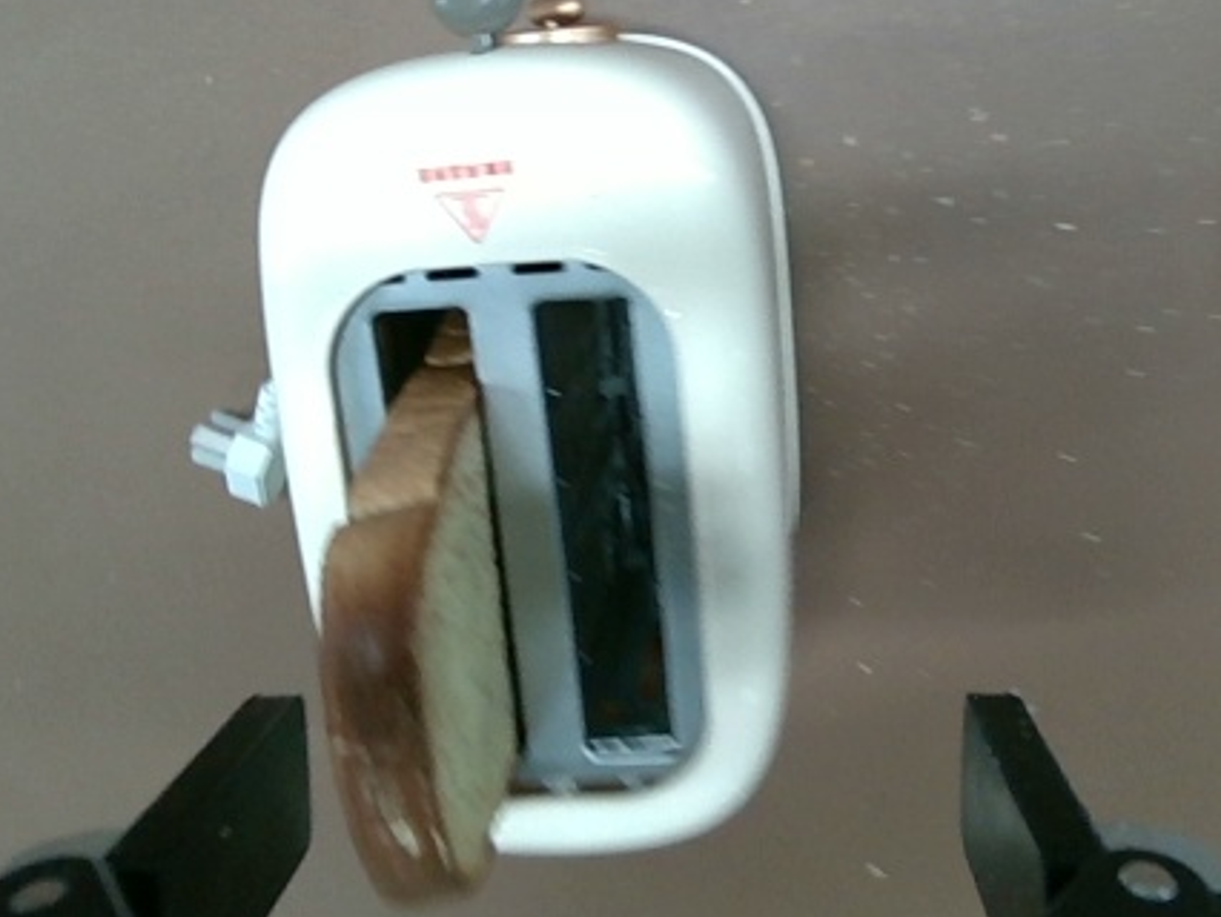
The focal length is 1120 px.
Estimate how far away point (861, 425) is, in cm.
44.5
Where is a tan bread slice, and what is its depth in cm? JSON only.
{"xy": [417, 637], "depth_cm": 22.2}
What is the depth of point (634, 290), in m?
0.28
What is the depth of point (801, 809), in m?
0.49
